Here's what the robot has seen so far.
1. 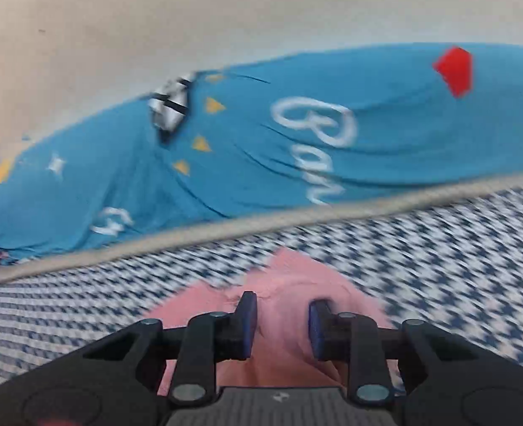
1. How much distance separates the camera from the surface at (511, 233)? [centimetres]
about 23.2 cm
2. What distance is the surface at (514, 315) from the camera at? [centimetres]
about 17.2 cm
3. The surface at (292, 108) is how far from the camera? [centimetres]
about 30.6 cm
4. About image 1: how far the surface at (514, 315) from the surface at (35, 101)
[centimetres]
about 67.7 cm
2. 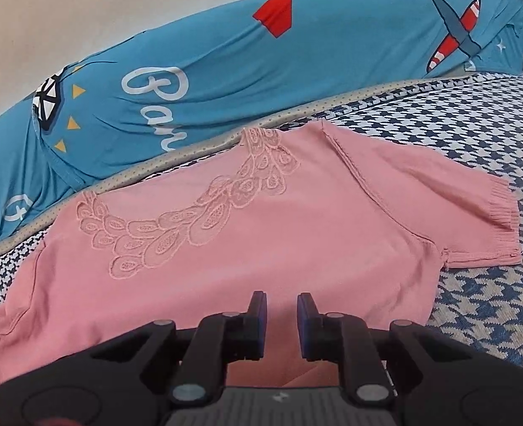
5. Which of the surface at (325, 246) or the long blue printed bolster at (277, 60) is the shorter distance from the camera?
the surface at (325, 246)
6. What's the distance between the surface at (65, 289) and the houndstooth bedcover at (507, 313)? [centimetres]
about 38.6 cm
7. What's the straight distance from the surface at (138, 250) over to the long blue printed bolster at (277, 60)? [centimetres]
about 27.6 cm
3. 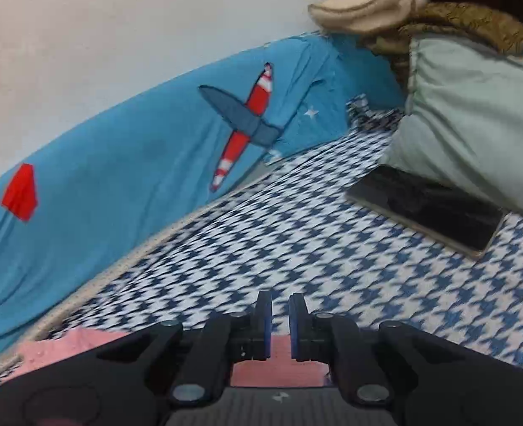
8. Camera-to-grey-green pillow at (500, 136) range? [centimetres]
about 23.3 cm
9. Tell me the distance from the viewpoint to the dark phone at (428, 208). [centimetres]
about 26.7 cm
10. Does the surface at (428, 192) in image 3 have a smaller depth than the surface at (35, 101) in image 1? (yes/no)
yes
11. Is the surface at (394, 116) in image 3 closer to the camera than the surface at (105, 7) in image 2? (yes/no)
no
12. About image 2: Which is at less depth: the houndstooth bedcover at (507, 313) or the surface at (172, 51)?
the houndstooth bedcover at (507, 313)
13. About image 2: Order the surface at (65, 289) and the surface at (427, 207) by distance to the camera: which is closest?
the surface at (427, 207)
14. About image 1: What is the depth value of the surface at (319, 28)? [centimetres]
about 33.6 cm
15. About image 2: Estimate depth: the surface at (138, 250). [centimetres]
about 27.9 cm
